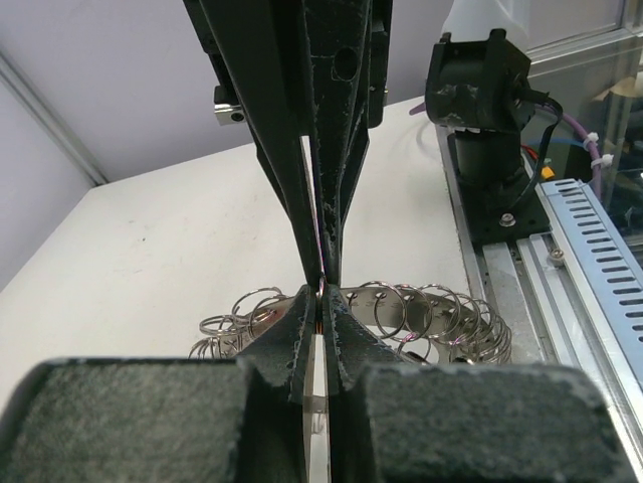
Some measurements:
Is the distance from the camera to the spot at (204, 61) greater than the distance to the spot at (583, 64)? yes
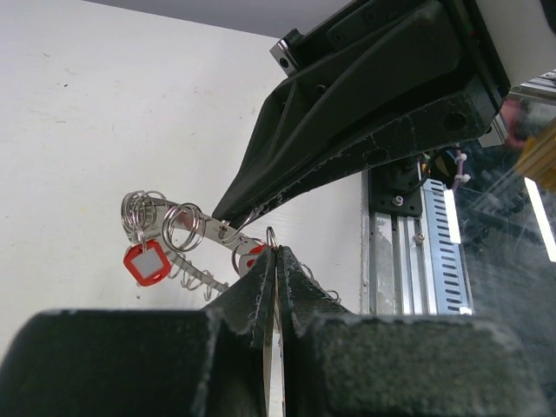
Is the distance from the camera to the spot at (228, 14) greater than the distance to the spot at (35, 296)? yes
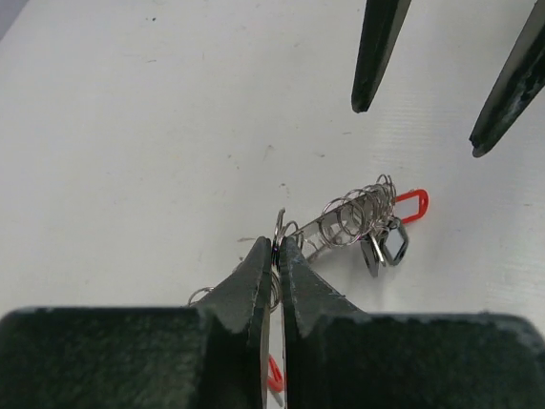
Is the distance from the camera to the spot at (432, 106) greater than the distance to the spot at (391, 46)? yes
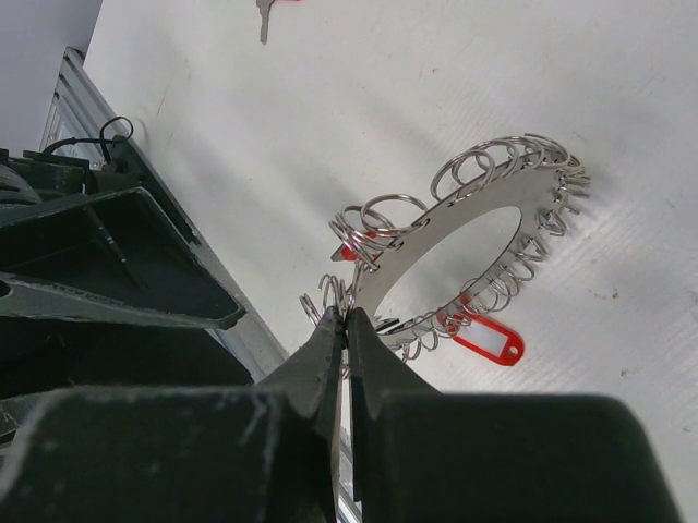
Is the distance from the camera to the spot at (100, 163) greater than the distance to the spot at (549, 271)? yes
